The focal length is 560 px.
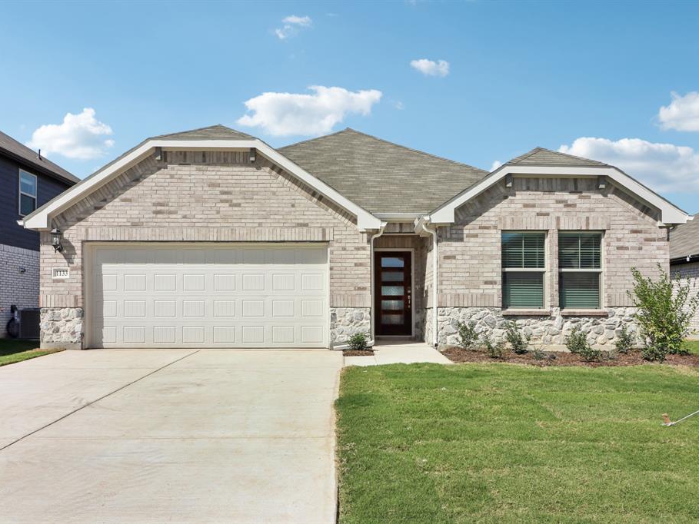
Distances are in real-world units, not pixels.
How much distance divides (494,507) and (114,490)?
2.99 meters

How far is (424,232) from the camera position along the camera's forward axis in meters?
13.7

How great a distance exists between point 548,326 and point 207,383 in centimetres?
790

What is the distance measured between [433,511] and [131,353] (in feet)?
33.2

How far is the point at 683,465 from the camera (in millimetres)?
4923

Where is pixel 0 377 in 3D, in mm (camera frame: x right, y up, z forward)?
(-5910, -1959, 9562)

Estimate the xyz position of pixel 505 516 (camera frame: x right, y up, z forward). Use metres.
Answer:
(1.08, -1.77, 3.88)

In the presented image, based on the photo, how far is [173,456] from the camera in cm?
537

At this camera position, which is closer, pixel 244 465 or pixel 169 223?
pixel 244 465

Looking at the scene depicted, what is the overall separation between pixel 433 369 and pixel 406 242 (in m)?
5.92

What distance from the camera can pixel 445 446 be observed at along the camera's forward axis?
17.6 ft

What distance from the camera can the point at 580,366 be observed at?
10736mm

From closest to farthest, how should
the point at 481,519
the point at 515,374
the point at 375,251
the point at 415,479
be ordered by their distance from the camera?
the point at 481,519 → the point at 415,479 → the point at 515,374 → the point at 375,251

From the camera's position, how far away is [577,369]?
10285mm

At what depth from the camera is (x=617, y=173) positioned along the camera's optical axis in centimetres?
1284

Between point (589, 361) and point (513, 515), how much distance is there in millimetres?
8233

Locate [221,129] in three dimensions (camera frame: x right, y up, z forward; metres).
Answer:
(-3.12, 3.23, 13.67)

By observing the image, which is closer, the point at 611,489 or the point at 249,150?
the point at 611,489

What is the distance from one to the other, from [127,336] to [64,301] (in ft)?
5.28

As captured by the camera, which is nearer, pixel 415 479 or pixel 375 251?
pixel 415 479

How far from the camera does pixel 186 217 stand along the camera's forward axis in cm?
1313

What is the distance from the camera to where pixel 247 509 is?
4204 millimetres

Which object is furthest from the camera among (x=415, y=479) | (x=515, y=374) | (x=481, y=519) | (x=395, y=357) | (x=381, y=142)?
(x=381, y=142)
